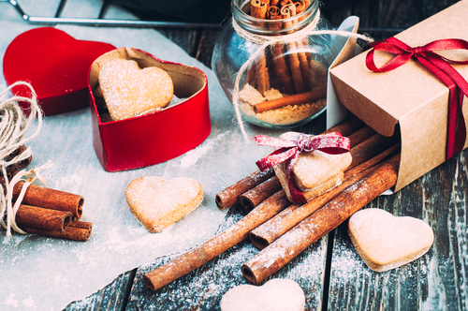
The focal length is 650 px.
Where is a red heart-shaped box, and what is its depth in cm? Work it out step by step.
Location: (153, 125)
Opposite edges: (93, 143), (207, 92)
Span in the image = √((207 − 93)² + (143 − 92)²) = 125 px
True span ≈ 8.8 cm
Depth = focal length × true span / span in the image = 650 × 8.8 / 125 = 45.8 cm
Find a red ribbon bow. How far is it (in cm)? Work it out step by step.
Location: (294, 152)
Opposite edges: (256, 165), (348, 139)
Span in the image = √((348 − 256)² + (165 − 139)²) = 96 px
True span ≈ 5.8 cm
Depth = focal length × true span / span in the image = 650 × 5.8 / 96 = 39.3 cm
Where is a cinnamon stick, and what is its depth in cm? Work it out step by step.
Location: (320, 222)
Opposite edges: (245, 278), (399, 162)
Span in the image = √((399 − 245)² + (278 − 162)²) = 193 px
True span ≈ 11.8 cm
Depth = focal length × true span / span in the image = 650 × 11.8 / 193 = 39.7 cm
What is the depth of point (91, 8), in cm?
64.1
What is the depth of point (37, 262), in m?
0.41
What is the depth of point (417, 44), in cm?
43.2
